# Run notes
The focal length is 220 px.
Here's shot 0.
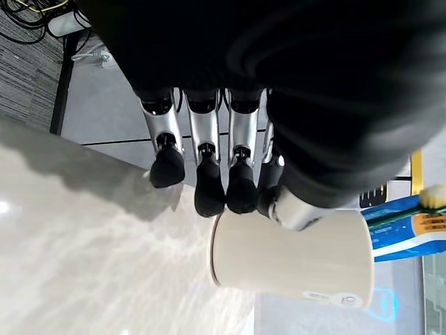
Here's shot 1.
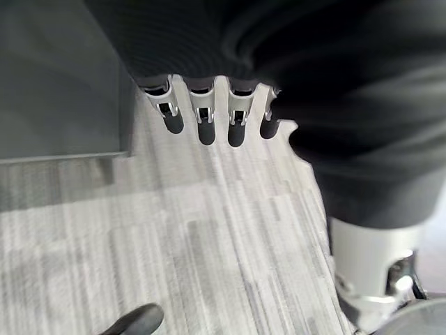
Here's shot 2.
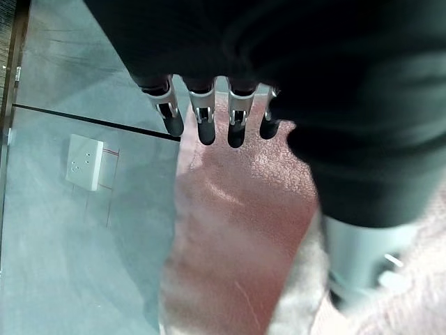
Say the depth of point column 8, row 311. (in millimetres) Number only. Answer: 495
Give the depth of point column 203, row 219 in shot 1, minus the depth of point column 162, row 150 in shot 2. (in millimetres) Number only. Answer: 372
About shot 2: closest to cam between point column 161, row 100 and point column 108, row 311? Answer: point column 161, row 100
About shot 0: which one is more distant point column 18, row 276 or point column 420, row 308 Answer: point column 420, row 308
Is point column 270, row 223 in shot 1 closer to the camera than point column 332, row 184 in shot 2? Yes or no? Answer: No
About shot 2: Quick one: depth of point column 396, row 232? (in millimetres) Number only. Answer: 70
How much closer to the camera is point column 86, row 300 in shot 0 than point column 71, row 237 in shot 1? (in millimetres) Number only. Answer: 418
